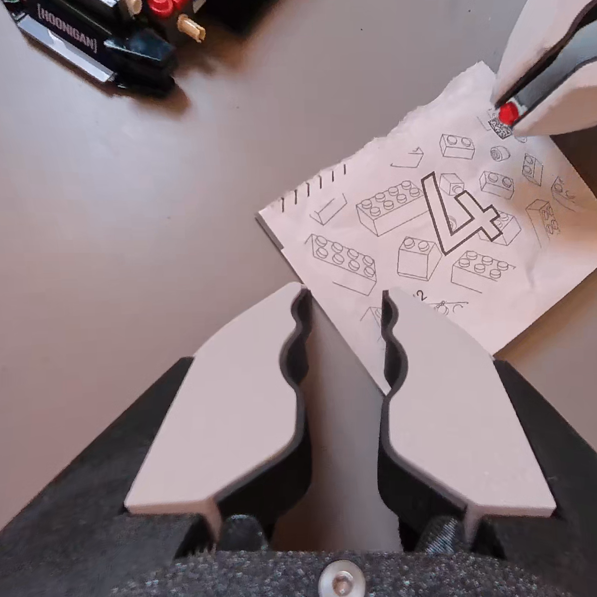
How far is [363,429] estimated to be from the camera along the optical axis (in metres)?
0.139

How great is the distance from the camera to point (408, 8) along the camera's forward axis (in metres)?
0.186

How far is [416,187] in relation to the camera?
0.164 metres

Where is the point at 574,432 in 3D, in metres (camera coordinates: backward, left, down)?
(-0.067, -0.054, 0.026)

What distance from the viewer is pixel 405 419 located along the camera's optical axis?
7.4cm

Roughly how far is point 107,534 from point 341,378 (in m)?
0.094

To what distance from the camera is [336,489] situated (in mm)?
133

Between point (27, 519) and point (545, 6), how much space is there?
18.2 cm

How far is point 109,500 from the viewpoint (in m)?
0.065

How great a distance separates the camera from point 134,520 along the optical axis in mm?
62

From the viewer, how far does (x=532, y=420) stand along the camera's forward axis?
70 mm

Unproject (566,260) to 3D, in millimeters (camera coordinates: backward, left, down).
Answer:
(-161, -123, -16)

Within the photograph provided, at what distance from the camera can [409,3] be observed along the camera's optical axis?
186mm

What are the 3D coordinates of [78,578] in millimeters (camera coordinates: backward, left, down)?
(-55, 29, 38)
